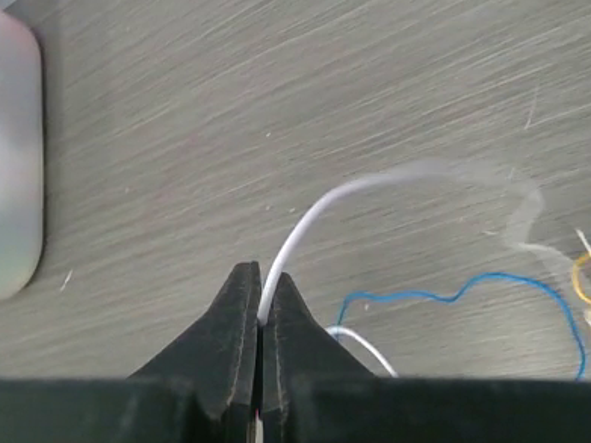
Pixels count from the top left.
How much distance separates the camera from the spot at <303, 74>? (Unit: cm) Tell me briefly.
About 45 cm from the camera.
The spot at <572, 123> is how far from the camera? (Unit: cm) Tell me briefly.
Looks like 35 cm.
i need the depth for the spot at <70, 197>
(Unit: cm) Tell me briefly.
Close to 57 cm.
Is the distance from the camera to the spot at <257, 58> smaller than the distance from the camera to the spot at <378, 239>?
nope
Could you estimate how far the spot at <523, 14> is from the camera? (Unit: cm) Tell me briefly.
Approximately 37 cm.
Compute the depth of the spot at <463, 40> in camera coordinates. (Unit: cm) Tell me briefly.
Roughly 39 cm from the viewpoint.
